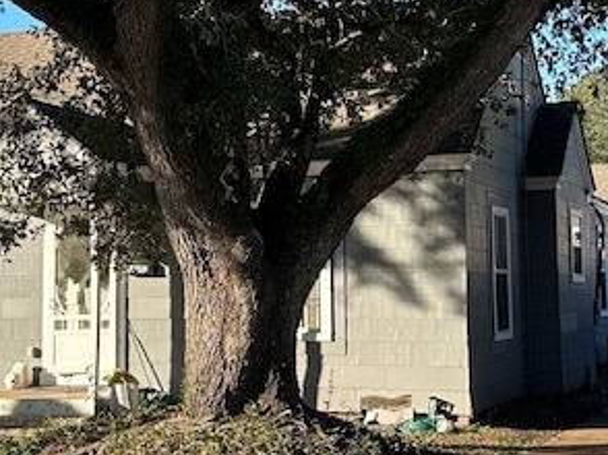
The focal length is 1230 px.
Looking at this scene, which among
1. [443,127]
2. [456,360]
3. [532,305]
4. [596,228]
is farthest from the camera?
[596,228]

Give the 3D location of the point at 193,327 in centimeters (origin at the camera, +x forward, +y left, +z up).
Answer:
(1015, 91, -82)

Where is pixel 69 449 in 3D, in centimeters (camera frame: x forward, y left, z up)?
(1011, 192, -182)

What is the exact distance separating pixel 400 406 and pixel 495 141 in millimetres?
3966

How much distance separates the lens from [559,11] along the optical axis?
39.6ft

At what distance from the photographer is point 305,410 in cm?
1017

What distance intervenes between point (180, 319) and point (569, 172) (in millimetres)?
6955

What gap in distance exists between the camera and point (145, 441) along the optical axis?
9622mm

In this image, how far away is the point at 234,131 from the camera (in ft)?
30.7

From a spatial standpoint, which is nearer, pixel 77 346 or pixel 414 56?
pixel 414 56

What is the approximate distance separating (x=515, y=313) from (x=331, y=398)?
11.2 feet

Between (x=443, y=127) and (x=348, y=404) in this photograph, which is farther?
(x=348, y=404)

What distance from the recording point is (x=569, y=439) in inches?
544

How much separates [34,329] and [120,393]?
234cm

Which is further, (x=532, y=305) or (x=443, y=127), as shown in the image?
(x=532, y=305)

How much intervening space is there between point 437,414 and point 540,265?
421 centimetres

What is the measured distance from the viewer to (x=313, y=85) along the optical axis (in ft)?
35.9

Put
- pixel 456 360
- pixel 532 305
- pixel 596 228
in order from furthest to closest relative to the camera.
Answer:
pixel 596 228 → pixel 532 305 → pixel 456 360

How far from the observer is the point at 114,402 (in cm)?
1440

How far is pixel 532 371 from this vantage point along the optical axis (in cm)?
1754

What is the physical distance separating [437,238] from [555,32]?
311 cm

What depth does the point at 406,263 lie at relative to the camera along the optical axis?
48.2 feet

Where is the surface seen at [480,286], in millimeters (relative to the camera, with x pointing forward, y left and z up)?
(15192, -2163, -715)
